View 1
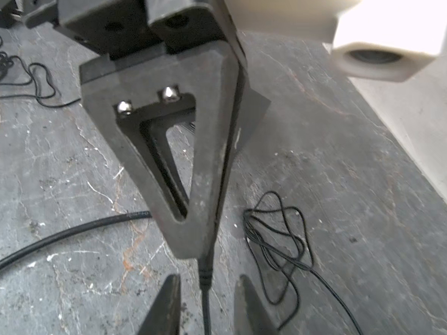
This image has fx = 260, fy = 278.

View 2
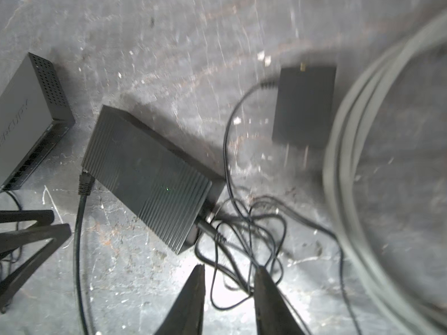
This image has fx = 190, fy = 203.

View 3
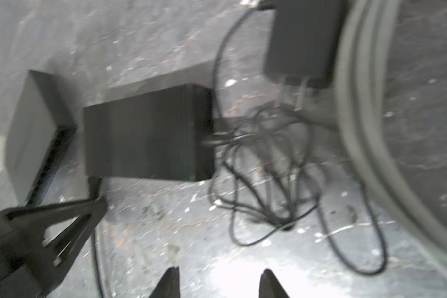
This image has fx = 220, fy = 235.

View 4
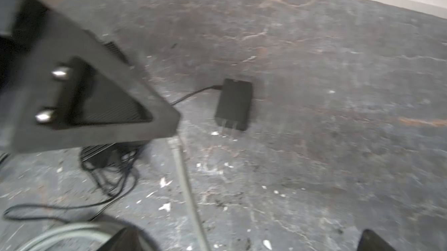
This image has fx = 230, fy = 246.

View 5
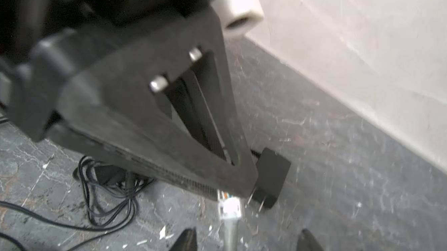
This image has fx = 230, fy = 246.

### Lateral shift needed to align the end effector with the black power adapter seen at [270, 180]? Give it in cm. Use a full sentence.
The left/right displacement of the black power adapter seen at [270, 180] relative to the tool tip is 2.5 centimetres right.

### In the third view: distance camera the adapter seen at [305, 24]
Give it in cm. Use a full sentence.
The adapter seen at [305, 24] appears at a camera distance of 11.6 centimetres.

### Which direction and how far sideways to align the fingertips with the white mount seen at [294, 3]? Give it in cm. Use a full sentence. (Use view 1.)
Centering the tool tip on the white mount seen at [294, 3] calls for a sideways translation of 3.1 centimetres right.

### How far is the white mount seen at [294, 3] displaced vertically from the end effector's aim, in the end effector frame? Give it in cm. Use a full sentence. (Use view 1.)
The end-effector-frame vertical offset from the gripper line to the white mount seen at [294, 3] comes out to 8.8 centimetres up.

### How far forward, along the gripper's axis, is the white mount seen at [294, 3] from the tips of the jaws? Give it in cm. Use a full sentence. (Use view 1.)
The fingertips would draw even with the white mount seen at [294, 3] after a forward move of 3.8 centimetres.

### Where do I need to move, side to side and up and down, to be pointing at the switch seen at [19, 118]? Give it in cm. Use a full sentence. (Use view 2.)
Getting the TCP in line with the switch seen at [19, 118] takes 27.2 centimetres left and 2.7 centimetres up.

